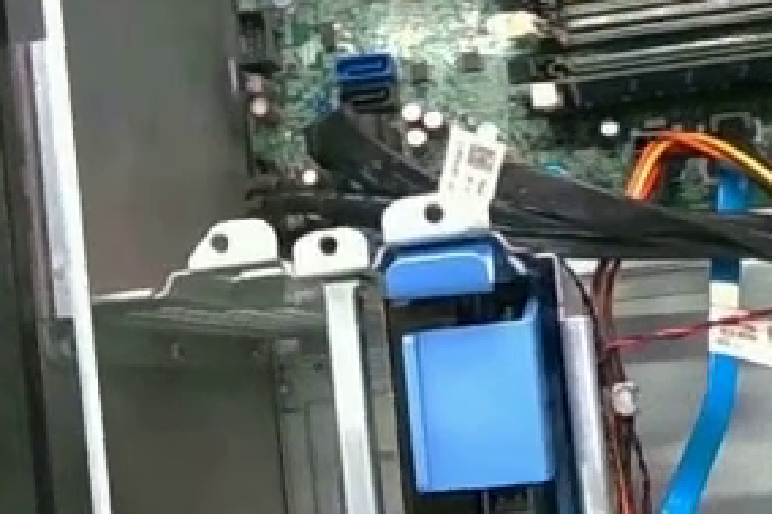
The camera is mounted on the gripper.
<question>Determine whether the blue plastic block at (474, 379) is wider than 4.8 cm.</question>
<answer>No</answer>
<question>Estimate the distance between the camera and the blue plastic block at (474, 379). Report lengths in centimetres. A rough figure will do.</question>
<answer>About 18 cm</answer>
